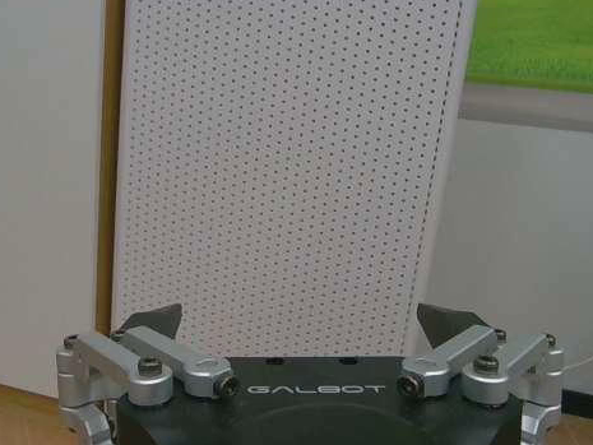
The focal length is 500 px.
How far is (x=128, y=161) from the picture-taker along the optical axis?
85.0 cm

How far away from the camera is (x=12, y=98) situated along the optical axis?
0.84 m

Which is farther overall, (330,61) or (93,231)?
(93,231)

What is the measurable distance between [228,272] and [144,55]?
0.39 meters

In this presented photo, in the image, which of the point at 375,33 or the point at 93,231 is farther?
the point at 93,231

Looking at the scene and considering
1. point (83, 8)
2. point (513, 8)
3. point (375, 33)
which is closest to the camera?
point (375, 33)

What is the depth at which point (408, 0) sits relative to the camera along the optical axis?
0.71m

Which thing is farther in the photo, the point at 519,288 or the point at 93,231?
the point at 519,288

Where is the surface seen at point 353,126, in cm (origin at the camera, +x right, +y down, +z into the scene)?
(8.7, -14.6, 76.7)

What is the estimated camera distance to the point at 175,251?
0.87 meters

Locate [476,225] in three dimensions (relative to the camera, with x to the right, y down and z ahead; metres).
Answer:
(0.436, 0.005, 1.241)

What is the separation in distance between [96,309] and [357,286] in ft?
1.57

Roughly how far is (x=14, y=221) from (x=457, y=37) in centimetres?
81.4

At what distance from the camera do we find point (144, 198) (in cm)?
85.9

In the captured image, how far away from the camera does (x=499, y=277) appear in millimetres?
1258

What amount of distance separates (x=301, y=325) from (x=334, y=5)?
512 millimetres

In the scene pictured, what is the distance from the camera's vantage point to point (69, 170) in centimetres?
85.5

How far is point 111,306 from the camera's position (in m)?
0.94

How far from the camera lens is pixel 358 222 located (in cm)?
79.8

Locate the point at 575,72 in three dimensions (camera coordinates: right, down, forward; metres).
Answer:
(0.620, -0.335, 1.122)

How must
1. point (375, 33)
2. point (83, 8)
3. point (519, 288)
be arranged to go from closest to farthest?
point (375, 33), point (83, 8), point (519, 288)

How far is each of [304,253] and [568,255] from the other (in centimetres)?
74.1

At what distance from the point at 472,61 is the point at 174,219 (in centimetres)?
76.7
